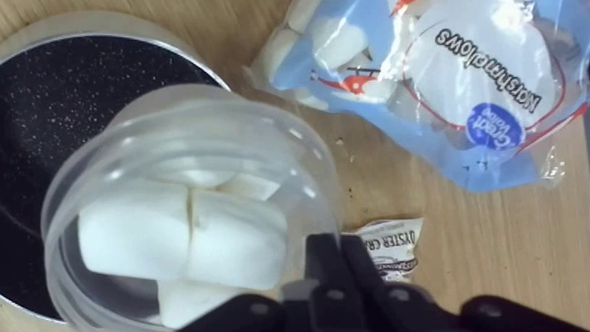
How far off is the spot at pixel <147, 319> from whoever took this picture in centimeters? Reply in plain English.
Somewhere near 18.8 centimetres.

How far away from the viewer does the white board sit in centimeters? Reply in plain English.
I don't see the white board anywhere in the frame.

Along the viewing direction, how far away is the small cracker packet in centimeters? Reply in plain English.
Approximately 42.9 centimetres.

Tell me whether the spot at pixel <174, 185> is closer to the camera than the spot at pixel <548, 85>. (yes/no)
Yes.

